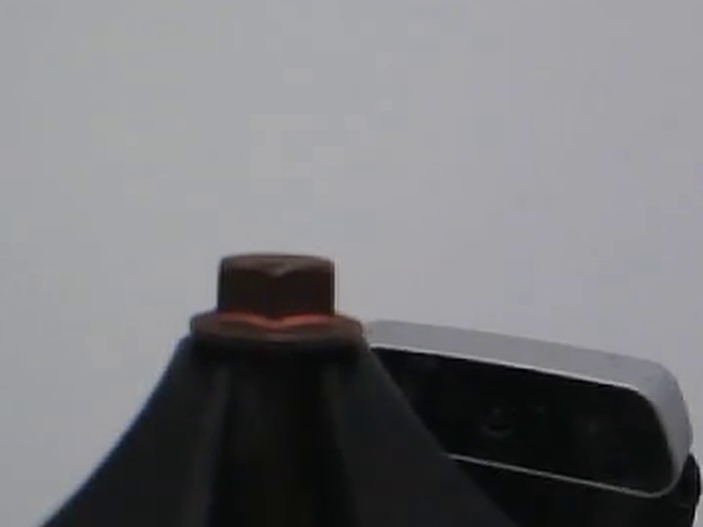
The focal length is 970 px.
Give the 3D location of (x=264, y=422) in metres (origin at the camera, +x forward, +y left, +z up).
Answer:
(0.107, 0.009, -0.017)

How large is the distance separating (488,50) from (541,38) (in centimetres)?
2.8

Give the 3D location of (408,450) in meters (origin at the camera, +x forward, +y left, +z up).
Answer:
(0.093, -0.005, -0.017)

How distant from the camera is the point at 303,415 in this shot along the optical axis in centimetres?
10.7

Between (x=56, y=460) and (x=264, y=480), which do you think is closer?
(x=264, y=480)

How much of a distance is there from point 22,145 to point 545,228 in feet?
1.013

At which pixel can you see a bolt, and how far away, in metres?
(276, 286), 0.109 metres

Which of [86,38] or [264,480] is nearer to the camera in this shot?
[264,480]

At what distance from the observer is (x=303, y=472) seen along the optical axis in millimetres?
112

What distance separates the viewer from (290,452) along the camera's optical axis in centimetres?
10.8

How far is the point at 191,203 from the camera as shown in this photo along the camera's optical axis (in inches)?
22.30

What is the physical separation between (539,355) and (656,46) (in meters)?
0.339

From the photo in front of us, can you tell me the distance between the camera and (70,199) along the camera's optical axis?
577 millimetres

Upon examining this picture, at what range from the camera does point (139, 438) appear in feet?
0.300

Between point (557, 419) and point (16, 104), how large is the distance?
1.496 ft

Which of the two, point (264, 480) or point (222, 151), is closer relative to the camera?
point (264, 480)

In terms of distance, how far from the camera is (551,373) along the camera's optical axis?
20.8 cm

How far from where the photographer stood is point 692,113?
1.677 ft
